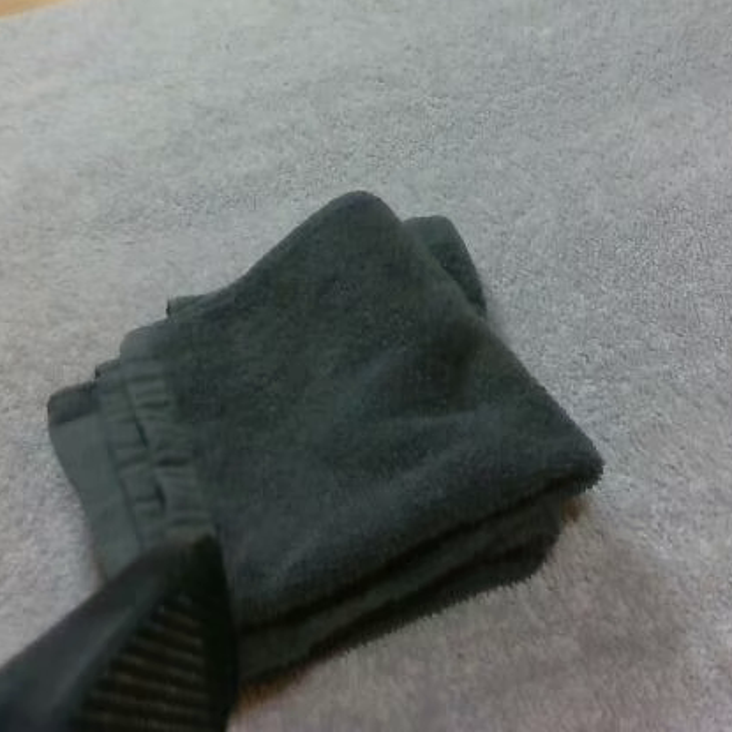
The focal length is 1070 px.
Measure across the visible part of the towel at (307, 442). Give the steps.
Actual span ≈ 13.1 cm
Edges: (216, 292), (413, 614)
Span in pixels = √((413 − 216)² + (614 − 292)²) = 377 px
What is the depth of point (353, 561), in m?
0.296
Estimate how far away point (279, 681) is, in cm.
34.1
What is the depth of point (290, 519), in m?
0.313
